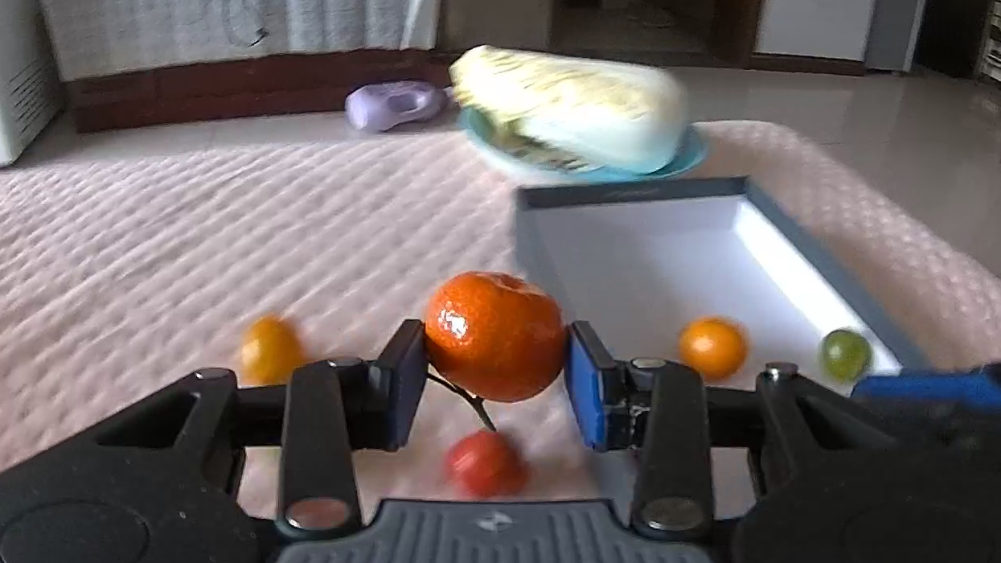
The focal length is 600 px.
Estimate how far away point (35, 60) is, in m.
1.437
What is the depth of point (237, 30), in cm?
155.7
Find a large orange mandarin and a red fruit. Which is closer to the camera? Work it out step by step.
Large orange mandarin: at (496, 334), depth: about 13.6 cm
Red fruit: at (482, 462), depth: about 21.4 cm
Depths: 13.6 < 21.4
Answer: large orange mandarin
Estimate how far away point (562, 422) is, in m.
0.262
